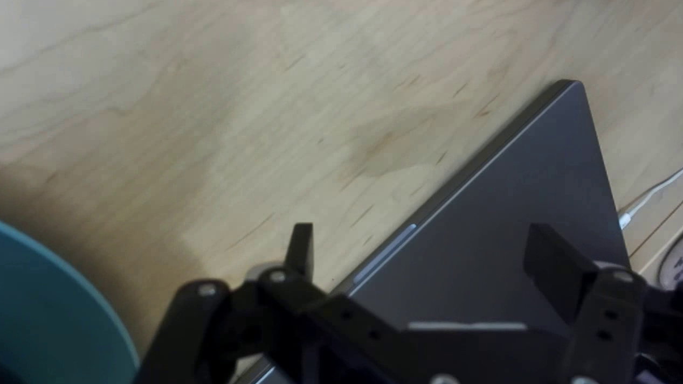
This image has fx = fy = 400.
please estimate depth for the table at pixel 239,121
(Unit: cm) 20.1 cm, roughly.
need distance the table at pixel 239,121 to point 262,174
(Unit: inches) 1.3 in
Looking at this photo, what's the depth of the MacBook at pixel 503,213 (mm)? The depth is 295 mm.
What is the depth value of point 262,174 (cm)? Depth: 21.6 cm.
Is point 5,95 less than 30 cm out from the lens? Yes.
